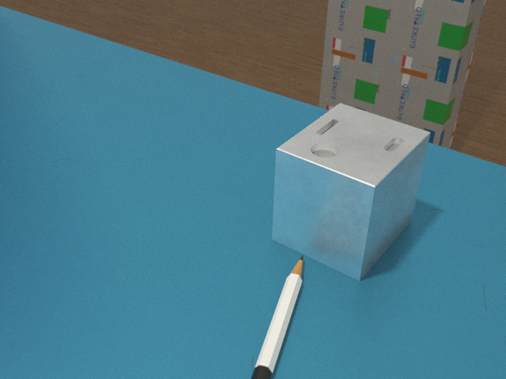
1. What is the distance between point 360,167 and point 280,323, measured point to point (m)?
Approx. 0.10 m
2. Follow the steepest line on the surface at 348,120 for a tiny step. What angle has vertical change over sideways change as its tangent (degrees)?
Approx. 0 deg
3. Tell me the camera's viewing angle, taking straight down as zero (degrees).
Approx. 55 deg
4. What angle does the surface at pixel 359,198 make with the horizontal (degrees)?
Approx. 90 deg
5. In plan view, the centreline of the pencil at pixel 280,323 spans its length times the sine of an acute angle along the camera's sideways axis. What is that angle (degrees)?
Approx. 15 deg
